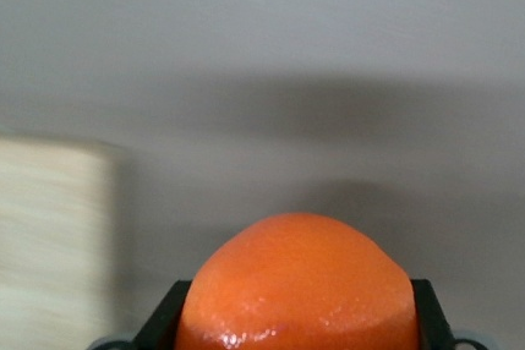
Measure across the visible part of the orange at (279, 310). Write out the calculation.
Actual size ≈ 6.3 cm
Edges: (182, 310), (415, 310)
Size in pixels = 415 - 182 = 233 px
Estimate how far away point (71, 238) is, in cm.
22.5
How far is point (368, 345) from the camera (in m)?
0.12
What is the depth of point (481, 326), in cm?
25.0
